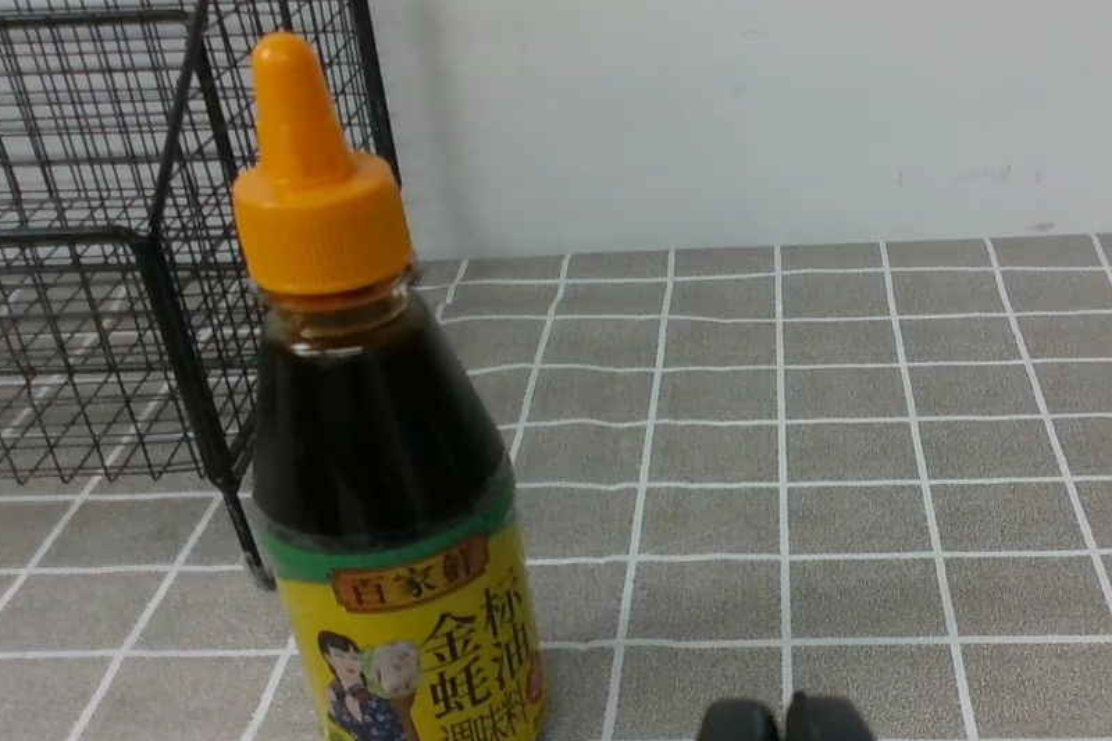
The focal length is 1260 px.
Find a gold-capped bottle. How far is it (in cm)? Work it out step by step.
Pixel: (382, 459)
Edges: (256, 440), (480, 401)
Apparent size = √((480 − 256)² + (440 − 401)²) = 227 px
Physical size ≈ 4.8 cm
Distance = focal length × physical size / apparent size = 1260 × 4.8 / 227 = 26.6 cm
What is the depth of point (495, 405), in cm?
48.8
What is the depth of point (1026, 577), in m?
0.391
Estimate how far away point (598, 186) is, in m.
0.587
